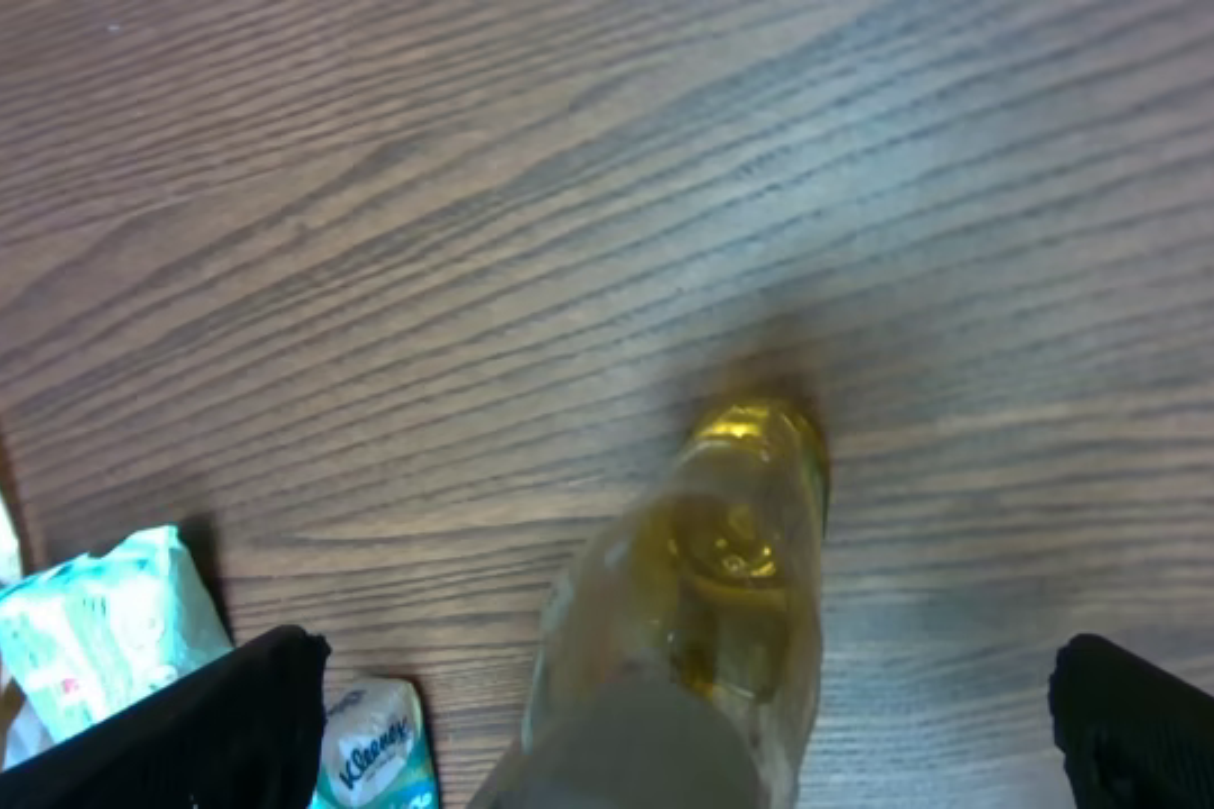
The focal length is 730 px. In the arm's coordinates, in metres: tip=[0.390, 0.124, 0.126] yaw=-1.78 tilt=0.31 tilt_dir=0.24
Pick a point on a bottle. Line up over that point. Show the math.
Bottle: at (671, 711)
Going straight down, the gripper lands at: (704, 667)
Error right in the picture: about -0.002 m
Error up in the picture: about 0.003 m
Picture right, in the arm's axes = (cos(yaw), sin(yaw)) = (cos(-1.78), sin(-1.78)) = (-0.208, -0.978)
Picture up, in the arm's axes = (-sin(yaw), cos(yaw)) = (0.978, -0.208)
Move = error right * picture right + error up * picture up = -0.002 * (-0.208, -0.978) + 0.003 * (0.978, -0.208) = (0.003, 0.001) m
New position = tip + move = (0.390, 0.124) + (0.003, 0.001) = (0.393, 0.125) m
Length of the move = sqrt(0.003^2 + 0.001^2) = 0.003 m
Lined up before the move (within 0.02 m)? 0.003 < 0.02, so yes
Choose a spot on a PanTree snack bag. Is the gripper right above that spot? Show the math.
PanTree snack bag: at (376, 765)
Going straight down, the gripper lands at: (704, 667)
Error right in the picture: about -0.121 m
Error up in the picture: about -0.100 m
Picture right, in the arm's axes = (cos(yaw), sin(yaw)) = (cos(-1.78), sin(-1.78)) = (-0.208, -0.978)
Picture up, in the arm's axes = (-sin(yaw), cos(yaw)) = (0.978, -0.208)
Move = error right * picture right + error up * picture up = -0.121 * (-0.208, -0.978) + (-0.100) * (0.978, -0.208) = (-0.073, 0.139) m
New position = tip + move = (0.390, 0.124) + (-0.073, 0.139) = (0.317, 0.263) m
Length of the move = sqrt((-0.073)^2 + 0.139^2) = 0.157 m
Lined up (within 0.02 m)? 0.157 >= 0.02, so no
